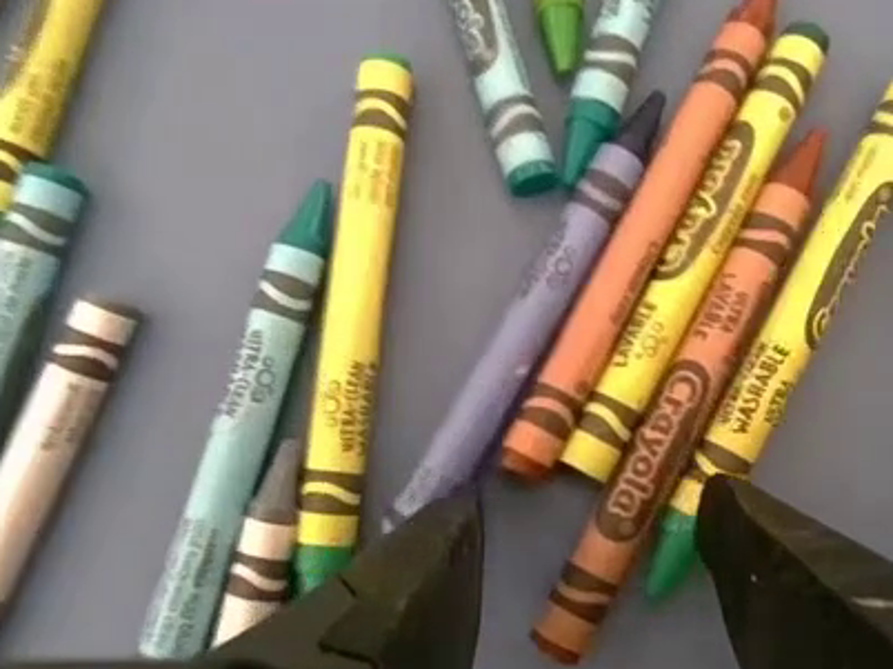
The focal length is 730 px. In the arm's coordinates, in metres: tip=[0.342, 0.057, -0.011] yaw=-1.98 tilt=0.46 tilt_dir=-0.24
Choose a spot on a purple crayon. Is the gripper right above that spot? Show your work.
Purple crayon: pixel (527, 365)
Going straight down, the gripper lands at: (607, 518)
Gap right in the picture: about -0.012 m
Gap up in the picture: about 0.023 m
Picture right, in the arm's axes = (cos(yaw), sin(yaw)) = (cos(-1.98), sin(-1.98)) = (-0.398, -0.917)
Picture up, in the arm's axes = (-sin(yaw), cos(yaw)) = (0.917, -0.398)
Move = gap right * picture right + gap up * picture up = -0.012 * (-0.398, -0.917) + 0.023 * (0.917, -0.398) = (0.026, 0.002) m
New position = tip + move = (0.342, 0.057) + (0.026, 0.002) = (0.368, 0.059) m
Length of the move = sqrt(0.026^2 + 0.002^2) = 0.026 m
Lined up (within 0.02 m)? 0.026 >= 0.02, so no
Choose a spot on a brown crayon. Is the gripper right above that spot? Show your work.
Brown crayon: pixel (660, 445)
Going straight down, the gripper lands at: (607, 518)
Gap right in the picture: about 0.008 m
Gap up in the picture: about 0.011 m
Picture right, in the arm's axes = (cos(yaw), sin(yaw)) = (cos(-1.98), sin(-1.98)) = (-0.398, -0.917)
Picture up, in the arm's axes = (-sin(yaw), cos(yaw)) = (0.917, -0.398)
Move = gap right * picture right + gap up * picture up = 0.008 * (-0.398, -0.917) + 0.011 * (0.917, -0.398) = (0.007, -0.012) m
New position = tip + move = (0.342, 0.057) + (0.007, -0.012) = (0.349, 0.045) m
Length of the move = sqrt(0.007^2 + (-0.012)^2) = 0.014 m
Lined up (within 0.02 m)? 0.014 < 0.02, so yes
